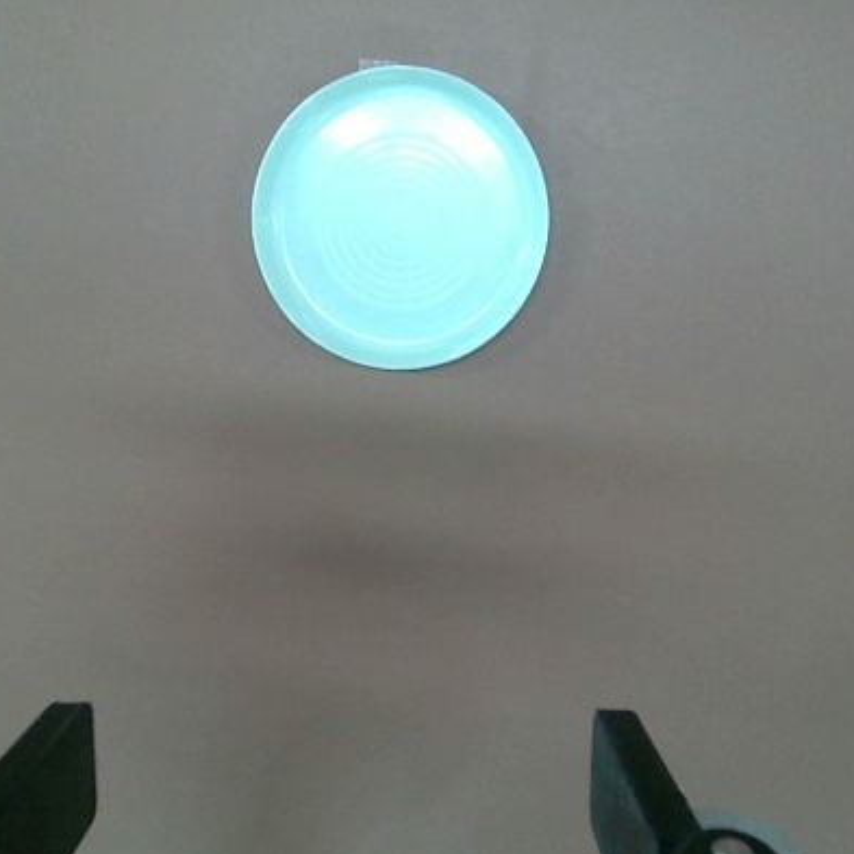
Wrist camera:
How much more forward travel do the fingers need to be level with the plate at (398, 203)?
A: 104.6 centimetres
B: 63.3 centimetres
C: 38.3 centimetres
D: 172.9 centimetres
C
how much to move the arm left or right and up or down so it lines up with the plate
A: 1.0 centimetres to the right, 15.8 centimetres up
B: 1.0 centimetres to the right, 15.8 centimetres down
A
